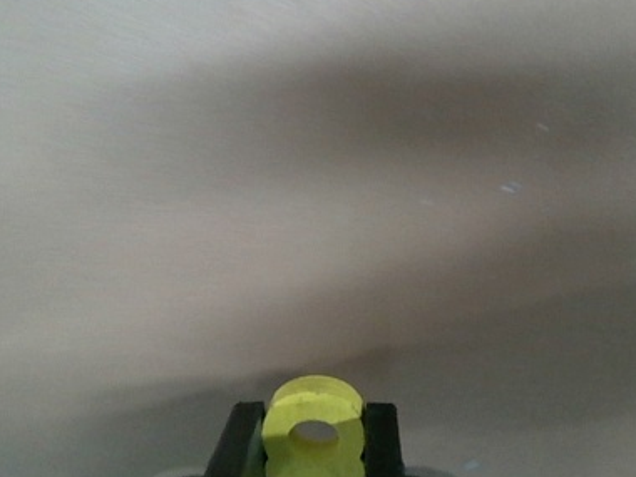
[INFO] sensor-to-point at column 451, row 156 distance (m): 0.149
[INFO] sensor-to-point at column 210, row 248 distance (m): 0.161
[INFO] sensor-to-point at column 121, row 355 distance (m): 0.172
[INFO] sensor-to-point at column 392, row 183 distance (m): 0.152
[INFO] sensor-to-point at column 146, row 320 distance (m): 0.168
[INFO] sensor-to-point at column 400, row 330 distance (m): 0.164
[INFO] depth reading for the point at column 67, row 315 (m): 0.169
